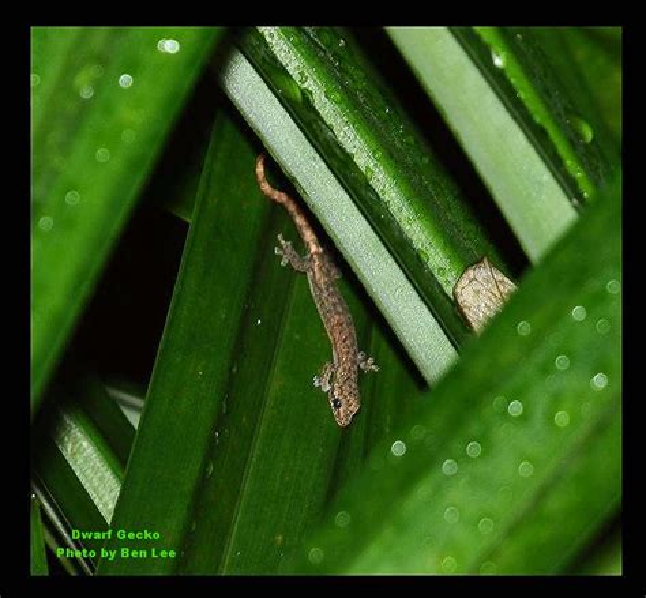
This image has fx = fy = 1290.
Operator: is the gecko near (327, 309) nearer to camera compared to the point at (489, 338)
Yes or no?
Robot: no
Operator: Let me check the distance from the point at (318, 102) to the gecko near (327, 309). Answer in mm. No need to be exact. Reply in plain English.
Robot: The point at (318, 102) and the gecko near (327, 309) are 80 mm apart.
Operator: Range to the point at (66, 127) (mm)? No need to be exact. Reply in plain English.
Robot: Judging by eye, the point at (66, 127) is 185 mm from the camera.
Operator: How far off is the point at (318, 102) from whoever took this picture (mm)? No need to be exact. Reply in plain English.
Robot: Seen from the camera, the point at (318, 102) lies at a depth of 225 mm.
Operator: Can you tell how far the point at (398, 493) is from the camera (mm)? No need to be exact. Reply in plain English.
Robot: In camera coordinates, the point at (398, 493) has a depth of 173 mm.
